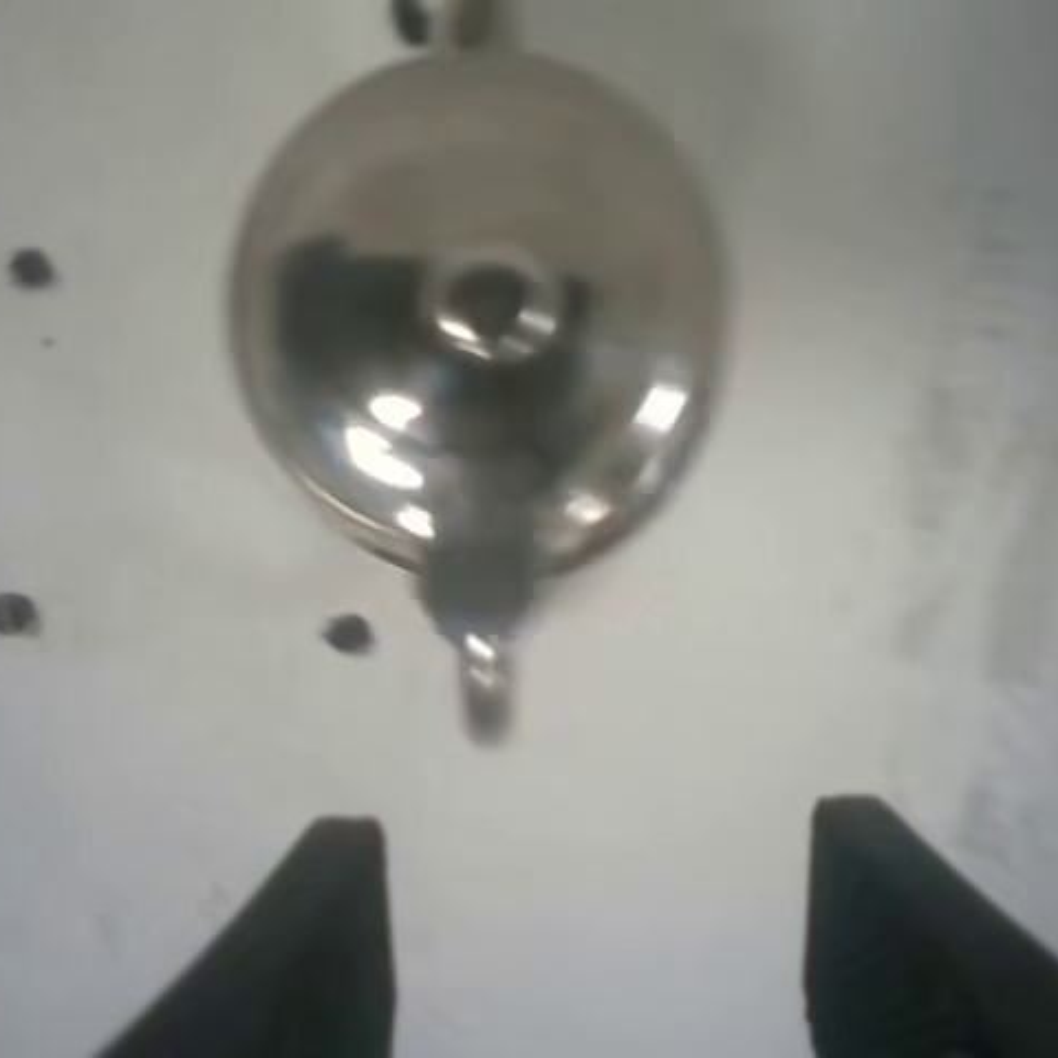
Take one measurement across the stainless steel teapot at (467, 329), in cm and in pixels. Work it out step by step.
Actual size ≈ 10.8 cm
Edges: (336, 521), (625, 99)
Apparent size = sqrt((625 - 336)^2 + (521 - 99)^2) = 511 px
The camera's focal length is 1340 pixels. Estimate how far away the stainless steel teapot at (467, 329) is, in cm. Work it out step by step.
Distance = focal length * actual size / apparent size = 1340 * 10.8 / 511 = 28.3 cm
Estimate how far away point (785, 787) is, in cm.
29.6
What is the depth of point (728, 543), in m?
0.293
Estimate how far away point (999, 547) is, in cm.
29.4
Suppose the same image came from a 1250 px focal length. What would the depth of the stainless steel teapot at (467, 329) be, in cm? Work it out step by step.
Distance = focal length * actual size / apparent size = 1250 * 10.8 / 511 = 26.4 cm
